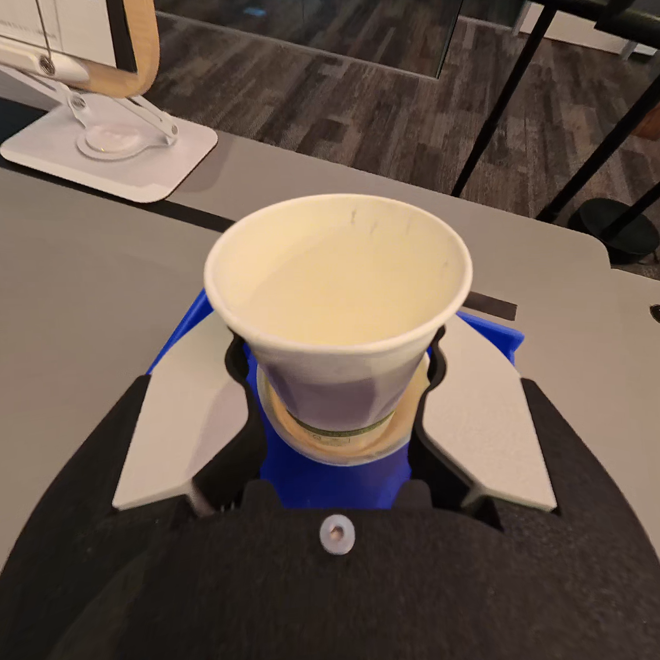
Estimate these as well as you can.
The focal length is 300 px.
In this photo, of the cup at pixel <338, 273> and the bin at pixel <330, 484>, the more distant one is the bin.
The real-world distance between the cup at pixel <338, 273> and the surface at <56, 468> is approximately twenty-seven centimetres.
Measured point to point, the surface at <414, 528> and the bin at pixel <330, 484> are twenty-one centimetres apart.
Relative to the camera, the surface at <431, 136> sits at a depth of one hundred seventy-five centimetres.
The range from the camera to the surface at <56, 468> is twenty-four centimetres.
